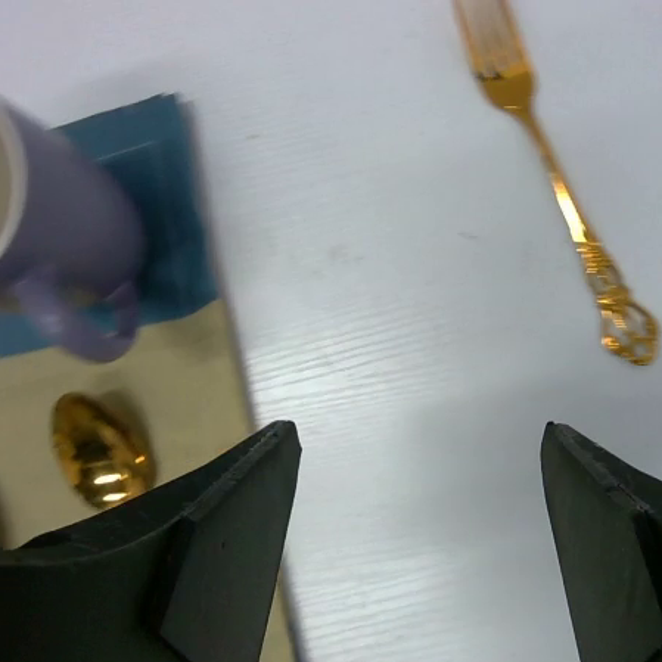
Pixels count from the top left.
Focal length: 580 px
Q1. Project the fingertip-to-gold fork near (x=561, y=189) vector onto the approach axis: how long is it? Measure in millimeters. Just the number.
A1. 159

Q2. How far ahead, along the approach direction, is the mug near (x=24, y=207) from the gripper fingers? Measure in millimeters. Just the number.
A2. 80

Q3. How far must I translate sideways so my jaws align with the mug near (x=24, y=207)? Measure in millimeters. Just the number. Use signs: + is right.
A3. -132

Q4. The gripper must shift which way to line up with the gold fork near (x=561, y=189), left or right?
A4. right

